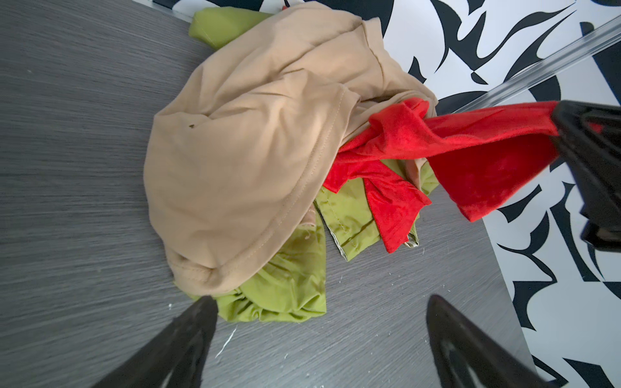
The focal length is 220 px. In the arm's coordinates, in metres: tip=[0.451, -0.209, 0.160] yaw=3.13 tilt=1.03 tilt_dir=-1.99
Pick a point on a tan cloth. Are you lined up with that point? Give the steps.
Tan cloth: at (249, 135)
Spot straight below the gripper: (233, 305)
Offset right in the image ≈ -0.022 m, ignoring height (the point only appears right of the landing spot because of the viewpoint)
Offset up in the image ≈ 0.123 m
Image right, in the arm's axes = (cos(yaw), sin(yaw)) = (cos(3.13), sin(3.13)) = (-1.000, 0.012)
Image up, in the arm's axes = (-sin(yaw), cos(yaw)) = (-0.012, -1.000)
Move = offset right × image right + offset up × image up = -0.022 × (-1.000, 0.012) + 0.123 × (-0.012, -1.000) = (0.021, -0.123) m
Goal = tip + move = (0.451, -0.209) + (0.021, -0.123) = (0.472, -0.332) m
Length of the move = √(0.021² + (-0.123)²) = 0.125 m
Lined up (within 0.02 m)? 0.125 ≥ 0.02, so no
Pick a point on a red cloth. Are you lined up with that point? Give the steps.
Red cloth: at (509, 155)
Spot straight below the gripper: (233, 305)
Offset right in the image ≈ 0.135 m
Offset up in the image ≈ 0.093 m
Image right, in the arm's axes = (cos(yaw), sin(yaw)) = (cos(3.13), sin(3.13)) = (-1.000, 0.012)
Image up, in the arm's axes = (-sin(yaw), cos(yaw)) = (-0.012, -1.000)
Move = offset right × image right + offset up × image up = 0.135 × (-1.000, 0.012) + 0.093 × (-0.012, -1.000) = (-0.136, -0.091) m
Goal = tip + move = (0.451, -0.209) + (-0.136, -0.091) = (0.315, -0.300) m
Length of the move = √((-0.136)² + (-0.091)²) = 0.164 m
Lined up (within 0.02 m)? 0.164 ≥ 0.02, so no
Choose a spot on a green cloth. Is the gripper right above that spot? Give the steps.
Green cloth: at (218, 23)
Spot straight below the gripper: (233, 305)
Offset right in the image ≈ -0.067 m
Offset up in the image ≈ 0.252 m
Image right, in the arm's axes = (cos(yaw), sin(yaw)) = (cos(3.13), sin(3.13)) = (-1.000, 0.012)
Image up, in the arm's axes = (-sin(yaw), cos(yaw)) = (-0.012, -1.000)
Move = offset right × image right + offset up × image up = -0.067 × (-1.000, 0.012) + 0.252 × (-0.012, -1.000) = (0.064, -0.253) m
Goal = tip + move = (0.451, -0.209) + (0.064, -0.253) = (0.515, -0.462) m
Length of the move = √(0.064² + (-0.253)²) = 0.261 m
Lined up (within 0.02 m)? 0.261 ≥ 0.02, so no
